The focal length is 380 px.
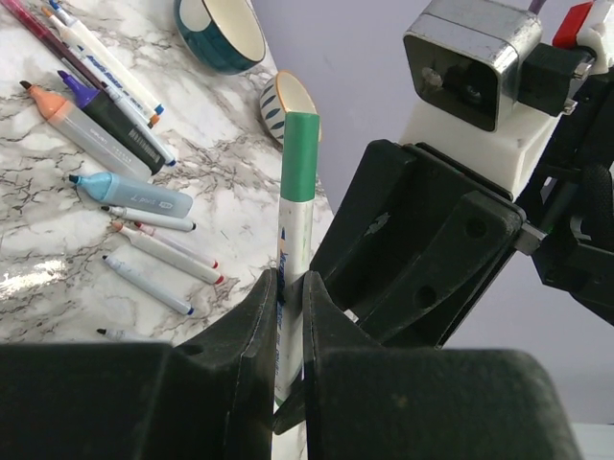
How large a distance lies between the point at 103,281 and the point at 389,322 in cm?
21.1

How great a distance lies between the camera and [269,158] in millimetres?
522

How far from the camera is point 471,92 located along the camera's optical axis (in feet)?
0.455

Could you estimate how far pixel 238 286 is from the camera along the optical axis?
15.18 inches

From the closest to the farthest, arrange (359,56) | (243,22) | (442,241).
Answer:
(442,241) < (243,22) < (359,56)

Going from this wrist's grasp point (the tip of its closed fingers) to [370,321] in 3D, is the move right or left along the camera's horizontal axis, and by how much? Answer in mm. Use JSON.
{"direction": "right", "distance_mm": 31}

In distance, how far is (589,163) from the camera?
0.648 feet

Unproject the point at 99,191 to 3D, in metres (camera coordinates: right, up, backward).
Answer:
(-0.152, 0.031, -0.270)

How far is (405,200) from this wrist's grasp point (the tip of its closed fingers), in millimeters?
65

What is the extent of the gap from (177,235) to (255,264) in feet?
0.352

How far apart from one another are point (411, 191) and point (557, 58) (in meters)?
0.071

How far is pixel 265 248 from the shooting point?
44.7cm

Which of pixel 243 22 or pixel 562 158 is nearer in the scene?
pixel 562 158

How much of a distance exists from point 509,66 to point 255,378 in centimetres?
12.2

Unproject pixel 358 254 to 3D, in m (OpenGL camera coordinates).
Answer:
(0.022, -0.009, -0.172)

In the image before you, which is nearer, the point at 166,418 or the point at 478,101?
the point at 166,418

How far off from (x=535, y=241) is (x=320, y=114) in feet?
1.896

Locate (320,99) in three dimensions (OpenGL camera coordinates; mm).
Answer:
(20, 242, -671)

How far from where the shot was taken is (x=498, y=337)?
2.063 feet

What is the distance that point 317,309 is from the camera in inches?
4.08

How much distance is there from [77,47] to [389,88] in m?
0.464

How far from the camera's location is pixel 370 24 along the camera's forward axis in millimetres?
616

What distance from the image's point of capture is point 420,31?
133mm

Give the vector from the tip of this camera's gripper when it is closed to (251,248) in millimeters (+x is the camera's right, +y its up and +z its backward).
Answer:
(-59, 3, -276)

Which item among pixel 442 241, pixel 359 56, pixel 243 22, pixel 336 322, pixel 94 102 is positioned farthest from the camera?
pixel 359 56

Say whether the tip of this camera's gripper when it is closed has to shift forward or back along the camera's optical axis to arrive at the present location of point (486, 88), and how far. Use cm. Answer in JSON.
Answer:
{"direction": "back", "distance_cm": 1.8}
